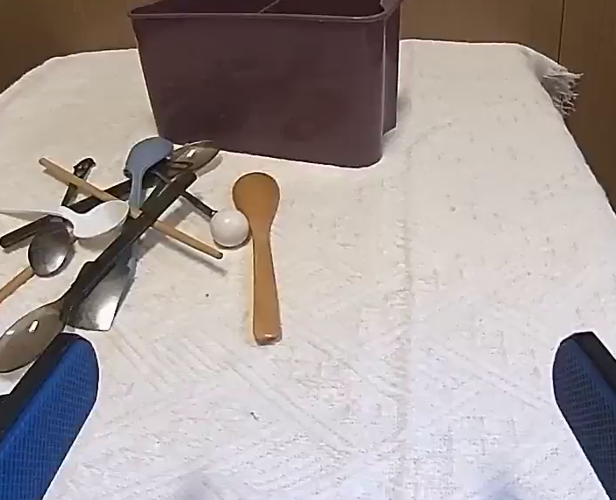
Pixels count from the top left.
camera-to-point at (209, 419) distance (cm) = 21.7
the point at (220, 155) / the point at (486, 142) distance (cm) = 19.4
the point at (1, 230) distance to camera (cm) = 32.9
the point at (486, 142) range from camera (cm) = 37.3
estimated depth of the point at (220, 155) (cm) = 38.3
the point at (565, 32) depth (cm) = 51.8
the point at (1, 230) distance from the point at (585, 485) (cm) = 36.5
